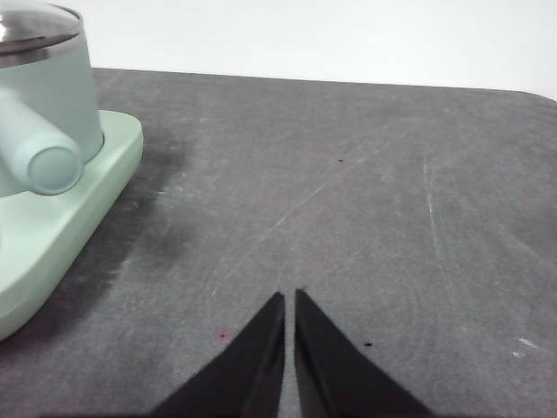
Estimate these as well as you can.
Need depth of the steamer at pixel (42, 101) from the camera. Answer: 258 millimeters
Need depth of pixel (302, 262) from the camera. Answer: 312 millimeters
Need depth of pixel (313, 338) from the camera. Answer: 91 millimeters
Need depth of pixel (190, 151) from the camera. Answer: 456 millimeters
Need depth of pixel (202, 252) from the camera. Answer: 317 millimeters
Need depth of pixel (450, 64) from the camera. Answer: 668 millimeters
